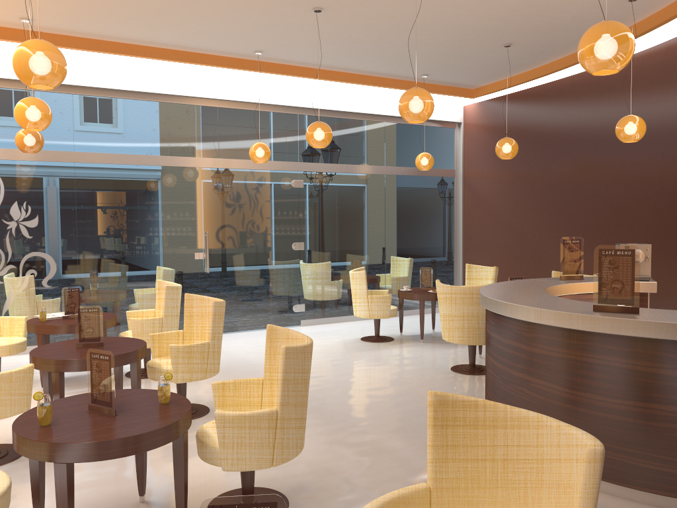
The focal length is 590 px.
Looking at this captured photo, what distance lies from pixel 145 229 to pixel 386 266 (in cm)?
411

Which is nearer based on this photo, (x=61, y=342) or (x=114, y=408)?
(x=114, y=408)

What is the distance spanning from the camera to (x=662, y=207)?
7100 millimetres

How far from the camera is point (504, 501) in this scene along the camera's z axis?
83.4 inches

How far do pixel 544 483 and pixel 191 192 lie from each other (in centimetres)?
735

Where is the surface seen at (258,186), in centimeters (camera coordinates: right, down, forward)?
(-123, -105, 905)

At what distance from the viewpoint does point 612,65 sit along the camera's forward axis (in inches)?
127

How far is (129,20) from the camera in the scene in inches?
265

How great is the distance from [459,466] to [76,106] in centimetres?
736

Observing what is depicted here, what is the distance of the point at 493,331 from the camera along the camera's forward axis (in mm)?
4454

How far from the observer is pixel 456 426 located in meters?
2.21

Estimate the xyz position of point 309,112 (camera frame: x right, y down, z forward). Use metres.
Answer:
(-0.47, -2.27, 9.40)

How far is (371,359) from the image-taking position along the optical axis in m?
7.16

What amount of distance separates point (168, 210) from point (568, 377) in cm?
628

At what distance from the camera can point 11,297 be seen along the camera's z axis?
7.51 meters

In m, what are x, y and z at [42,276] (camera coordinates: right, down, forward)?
(-3.87, 0.29, 7.67)

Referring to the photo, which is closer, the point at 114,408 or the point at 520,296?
the point at 114,408

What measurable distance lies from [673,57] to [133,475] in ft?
23.5

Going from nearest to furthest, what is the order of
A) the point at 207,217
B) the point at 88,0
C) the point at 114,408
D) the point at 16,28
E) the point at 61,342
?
the point at 114,408, the point at 61,342, the point at 88,0, the point at 16,28, the point at 207,217

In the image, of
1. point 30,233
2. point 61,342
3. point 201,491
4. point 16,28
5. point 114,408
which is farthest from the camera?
point 30,233

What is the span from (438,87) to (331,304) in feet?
13.4

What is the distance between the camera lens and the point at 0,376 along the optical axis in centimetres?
395

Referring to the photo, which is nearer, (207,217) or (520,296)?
(520,296)
